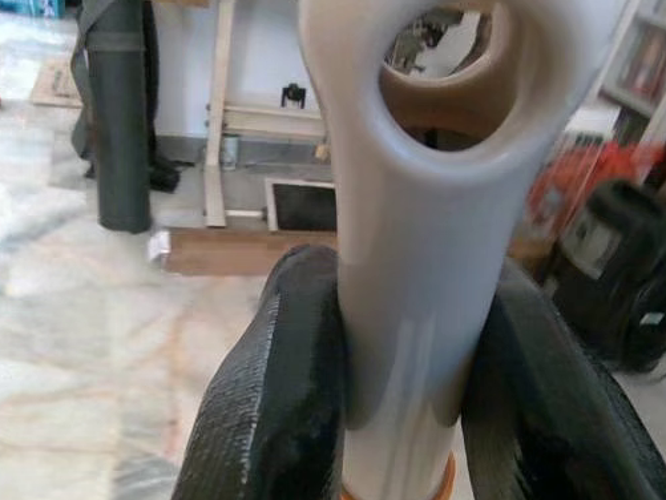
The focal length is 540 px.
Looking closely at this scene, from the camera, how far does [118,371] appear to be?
103.9cm

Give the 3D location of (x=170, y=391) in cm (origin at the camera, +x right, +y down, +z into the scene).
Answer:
(-30.2, 26.4, 102.4)

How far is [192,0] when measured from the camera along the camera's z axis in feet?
3.411

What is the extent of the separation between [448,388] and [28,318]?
3.963ft

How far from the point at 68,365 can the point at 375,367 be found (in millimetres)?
1097

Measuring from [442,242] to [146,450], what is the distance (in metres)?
0.985

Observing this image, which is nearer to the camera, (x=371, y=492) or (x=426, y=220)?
(x=426, y=220)

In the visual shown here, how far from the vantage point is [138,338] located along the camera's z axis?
1112 millimetres

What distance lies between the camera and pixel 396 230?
6.0 centimetres

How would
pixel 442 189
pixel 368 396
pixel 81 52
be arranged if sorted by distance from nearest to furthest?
pixel 442 189, pixel 368 396, pixel 81 52

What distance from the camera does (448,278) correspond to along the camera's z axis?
0.207 feet

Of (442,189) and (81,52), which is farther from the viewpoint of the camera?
(81,52)

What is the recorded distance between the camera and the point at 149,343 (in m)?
1.107

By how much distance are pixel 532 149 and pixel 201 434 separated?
0.162 ft

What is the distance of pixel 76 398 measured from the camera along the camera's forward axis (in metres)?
0.979

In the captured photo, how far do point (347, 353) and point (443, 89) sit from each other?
0.038 metres

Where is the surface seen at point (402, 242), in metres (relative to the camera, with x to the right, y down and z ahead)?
(0.008, -0.001, 0.061)

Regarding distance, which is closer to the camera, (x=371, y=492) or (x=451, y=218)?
(x=451, y=218)

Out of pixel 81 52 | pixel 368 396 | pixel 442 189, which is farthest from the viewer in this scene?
pixel 81 52

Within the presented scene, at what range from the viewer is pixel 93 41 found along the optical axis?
1128 mm

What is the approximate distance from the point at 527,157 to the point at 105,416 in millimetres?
1039

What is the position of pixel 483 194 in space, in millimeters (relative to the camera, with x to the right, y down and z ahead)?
(16, -6, 57)

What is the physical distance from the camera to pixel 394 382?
2.94 inches
